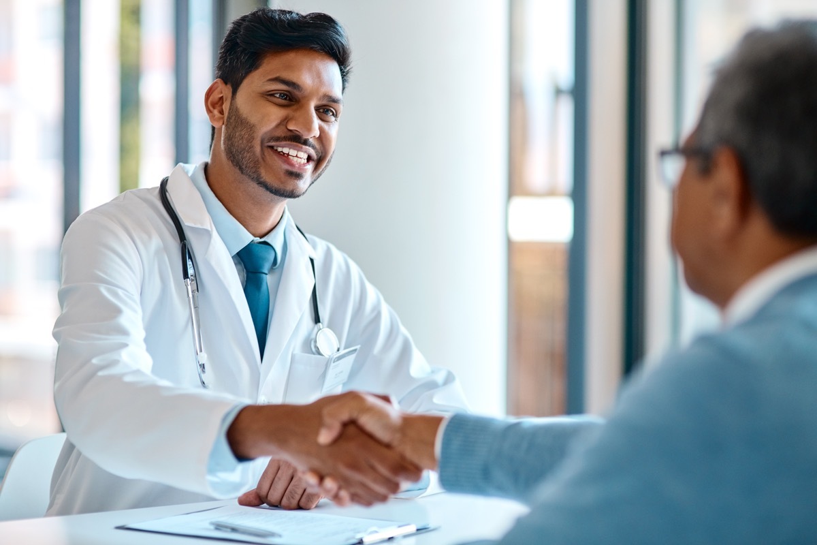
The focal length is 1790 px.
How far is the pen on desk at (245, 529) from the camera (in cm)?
182.9
